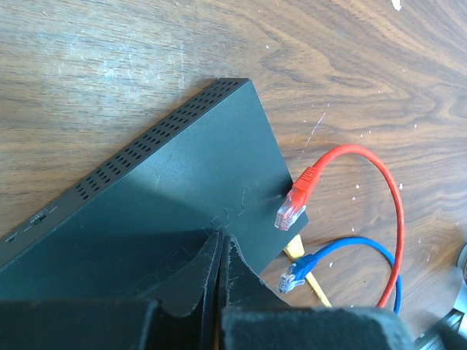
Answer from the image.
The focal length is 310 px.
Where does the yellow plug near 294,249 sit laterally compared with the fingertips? Right: 46 millimeters.
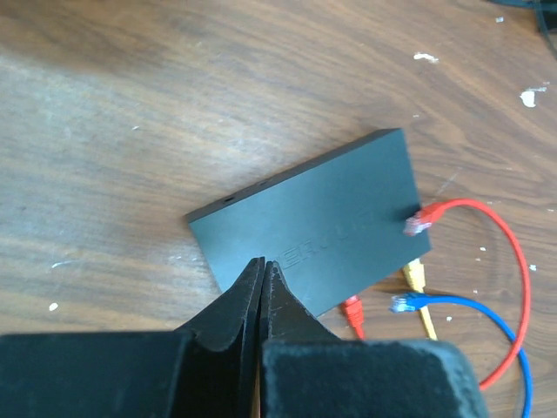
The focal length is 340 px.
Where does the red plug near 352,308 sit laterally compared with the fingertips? Right: 61 millimeters.
